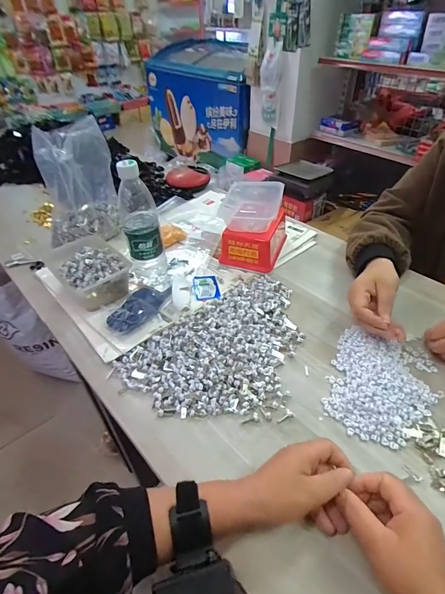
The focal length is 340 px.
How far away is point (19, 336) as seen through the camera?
3.611 feet

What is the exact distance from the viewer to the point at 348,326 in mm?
569

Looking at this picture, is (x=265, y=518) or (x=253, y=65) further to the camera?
(x=253, y=65)

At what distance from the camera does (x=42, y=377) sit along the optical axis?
4.217ft

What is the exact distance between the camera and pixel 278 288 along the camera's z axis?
64.0 cm

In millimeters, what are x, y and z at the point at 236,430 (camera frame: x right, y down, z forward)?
(18, 176, 450)

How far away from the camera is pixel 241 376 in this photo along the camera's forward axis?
0.49 m

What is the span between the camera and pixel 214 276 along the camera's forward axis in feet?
2.21

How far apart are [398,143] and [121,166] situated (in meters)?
1.68

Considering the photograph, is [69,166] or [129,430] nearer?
[129,430]

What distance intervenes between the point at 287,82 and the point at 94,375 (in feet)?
6.21

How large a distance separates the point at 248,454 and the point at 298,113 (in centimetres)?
197.1

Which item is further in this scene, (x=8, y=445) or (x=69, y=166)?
(x=8, y=445)

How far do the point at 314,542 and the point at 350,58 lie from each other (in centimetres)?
205.2

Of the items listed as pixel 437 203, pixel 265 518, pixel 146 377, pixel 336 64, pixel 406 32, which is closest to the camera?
pixel 265 518

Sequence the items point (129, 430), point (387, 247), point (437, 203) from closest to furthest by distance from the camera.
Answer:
1. point (129, 430)
2. point (387, 247)
3. point (437, 203)

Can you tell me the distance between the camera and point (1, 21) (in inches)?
80.84

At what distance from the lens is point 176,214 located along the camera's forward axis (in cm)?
84.5

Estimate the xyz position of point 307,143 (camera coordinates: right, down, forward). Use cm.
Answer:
(55.2, -98.9, 219.2)

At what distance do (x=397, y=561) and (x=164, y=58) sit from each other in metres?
2.78

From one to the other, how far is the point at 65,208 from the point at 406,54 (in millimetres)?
1684

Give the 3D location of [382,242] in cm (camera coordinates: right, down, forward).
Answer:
(28.7, -9.8, 61.0)

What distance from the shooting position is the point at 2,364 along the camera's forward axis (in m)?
1.19
